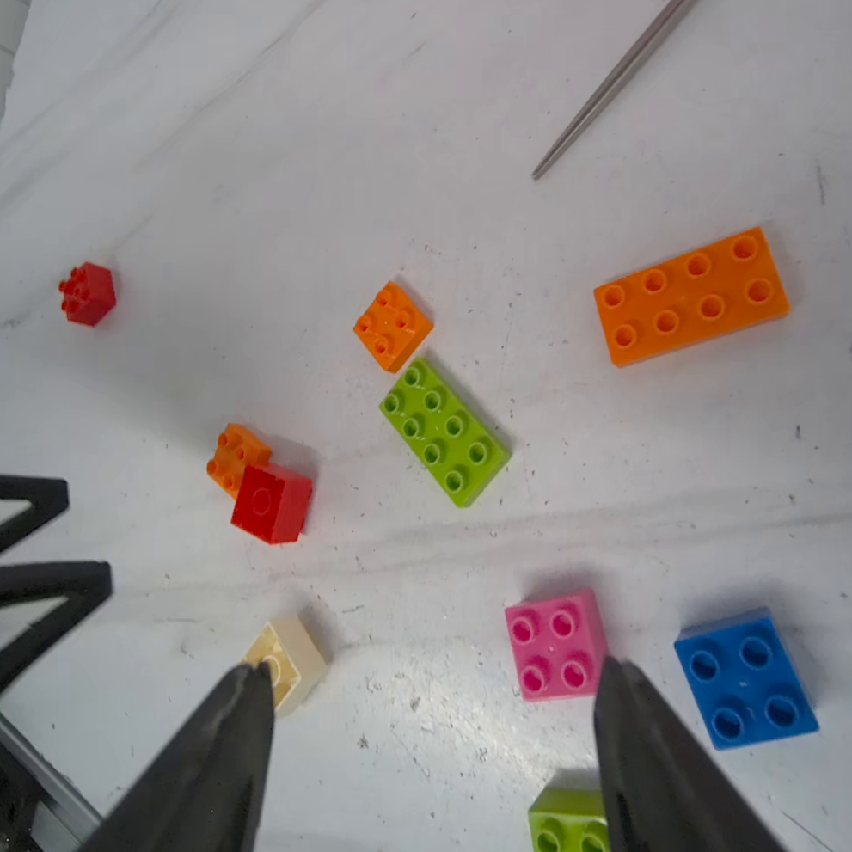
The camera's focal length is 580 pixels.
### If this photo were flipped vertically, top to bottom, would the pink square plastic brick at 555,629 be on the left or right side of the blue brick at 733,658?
left

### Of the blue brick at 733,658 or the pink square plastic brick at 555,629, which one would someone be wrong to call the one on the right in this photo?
the pink square plastic brick

